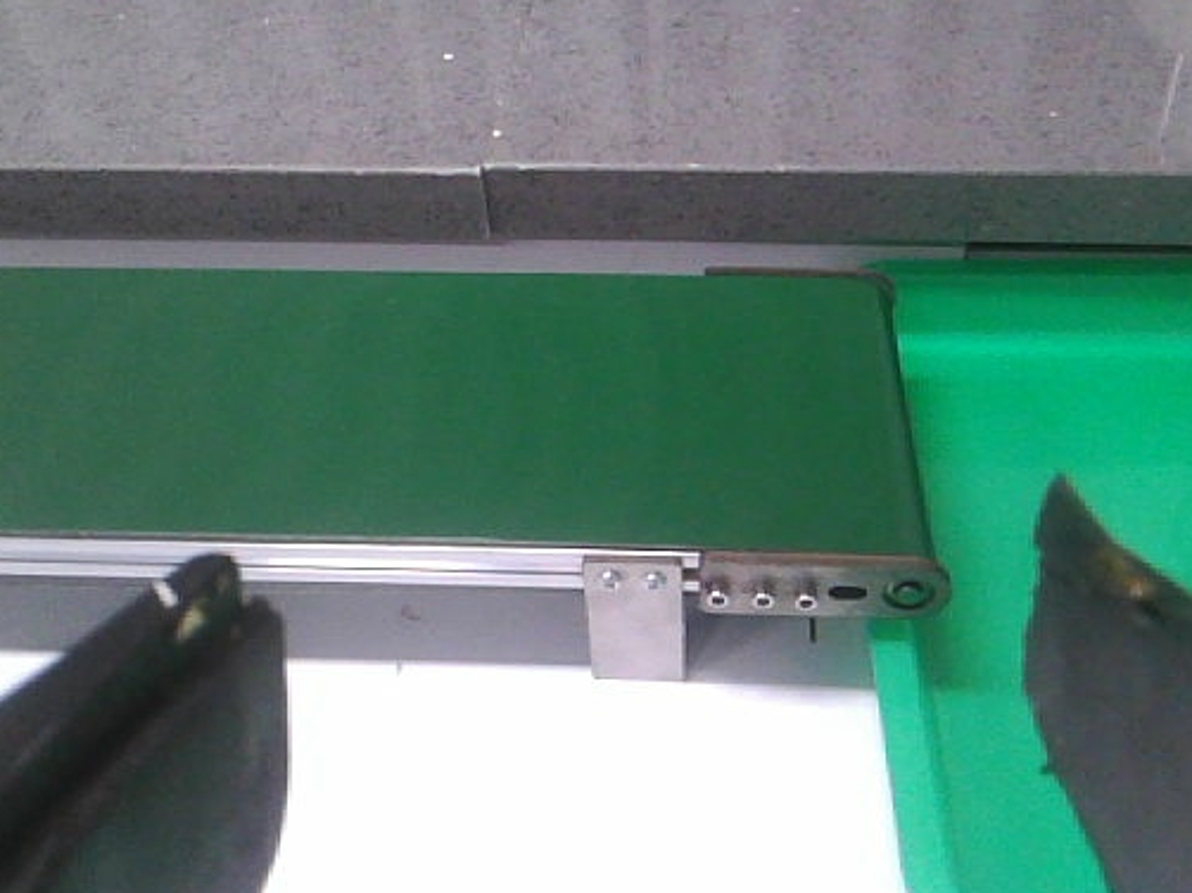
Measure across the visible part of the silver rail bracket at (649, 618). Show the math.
Actual size ~ 3.4 cm
Edge pixels: (587, 618), (685, 618)
Size in pixels = 685 - 587 = 98 px
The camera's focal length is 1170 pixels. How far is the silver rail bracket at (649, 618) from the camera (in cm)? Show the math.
Distance from the camera = focal length * actual size / size in pixels = 1170 * 3.4 / 98 = 40.6 cm
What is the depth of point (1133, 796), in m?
0.095
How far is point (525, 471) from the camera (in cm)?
41.6
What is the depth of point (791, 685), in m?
0.425
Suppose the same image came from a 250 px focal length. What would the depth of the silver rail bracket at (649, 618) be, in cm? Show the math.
Distance from the camera = focal length * actual size / size in pixels = 250 * 3.4 / 98 = 8.7 cm
